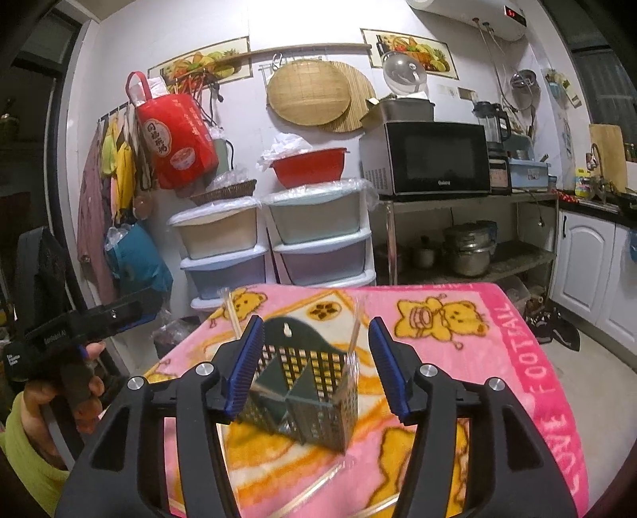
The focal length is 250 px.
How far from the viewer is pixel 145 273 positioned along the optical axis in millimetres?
928

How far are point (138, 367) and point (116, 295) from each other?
61.2cm

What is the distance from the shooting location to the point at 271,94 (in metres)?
0.91

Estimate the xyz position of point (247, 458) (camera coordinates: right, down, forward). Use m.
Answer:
(-0.092, 0.261, 0.238)

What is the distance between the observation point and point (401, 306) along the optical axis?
0.56 metres

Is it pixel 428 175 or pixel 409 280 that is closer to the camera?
pixel 428 175

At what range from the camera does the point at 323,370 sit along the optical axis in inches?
11.41

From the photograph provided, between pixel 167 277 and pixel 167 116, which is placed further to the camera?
pixel 167 277

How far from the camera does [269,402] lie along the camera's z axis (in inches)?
9.69

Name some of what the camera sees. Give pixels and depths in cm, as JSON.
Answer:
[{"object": "microwave", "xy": [430, 159], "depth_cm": 71.6}, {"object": "caddy", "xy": [303, 391], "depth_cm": 26.5}]

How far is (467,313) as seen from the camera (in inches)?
18.43

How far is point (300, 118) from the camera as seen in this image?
0.95 metres

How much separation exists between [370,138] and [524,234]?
1267 millimetres

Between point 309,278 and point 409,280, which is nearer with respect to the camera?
point 309,278

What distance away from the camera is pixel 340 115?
96.1cm

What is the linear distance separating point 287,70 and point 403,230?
98.8 centimetres

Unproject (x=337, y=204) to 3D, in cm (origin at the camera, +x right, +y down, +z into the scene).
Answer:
(6.7, -18.6, 77.0)

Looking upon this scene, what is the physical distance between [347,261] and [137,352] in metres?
1.43
